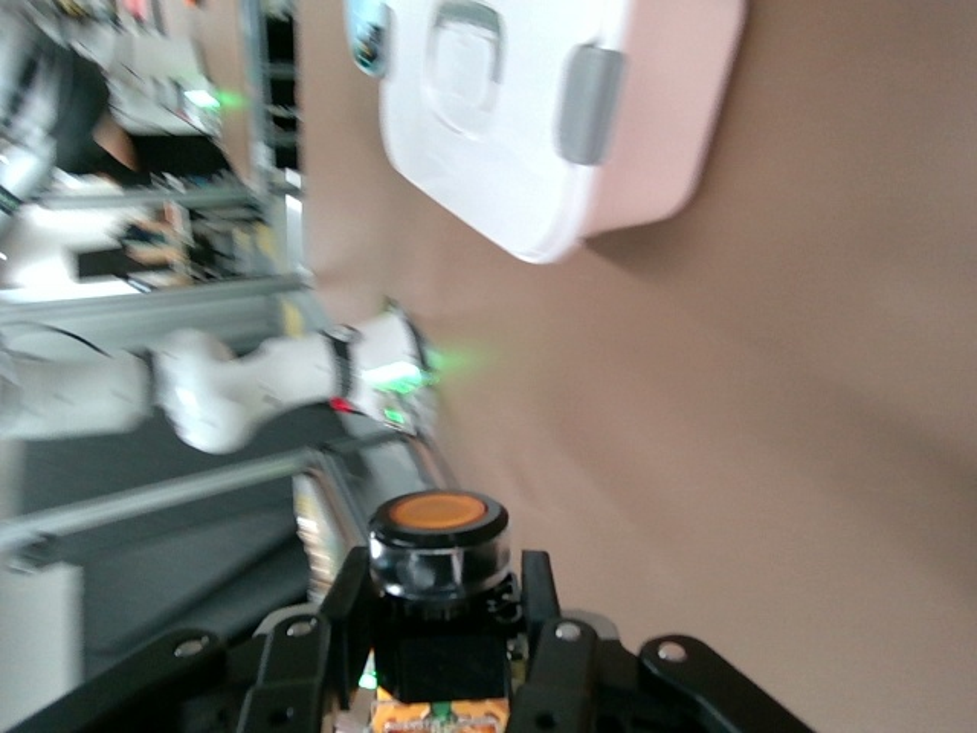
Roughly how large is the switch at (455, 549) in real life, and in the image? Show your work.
True size ≈ 3.2 cm
Endpoints: (370, 554), (509, 547)
Size in the image = sqrt((509 - 370)^2 + (554 - 547)^2) = 139 px
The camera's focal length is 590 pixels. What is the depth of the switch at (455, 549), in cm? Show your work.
Depth = focal length * true size / size in the image = 590 * 3.2 / 139 = 13.6 cm
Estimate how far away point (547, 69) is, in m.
0.383
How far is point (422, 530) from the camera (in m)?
0.133
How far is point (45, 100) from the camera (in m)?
0.429
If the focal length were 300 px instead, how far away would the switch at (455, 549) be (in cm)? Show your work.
Depth = focal length * true size / size in the image = 300 * 3.2 / 139 = 6.9 cm
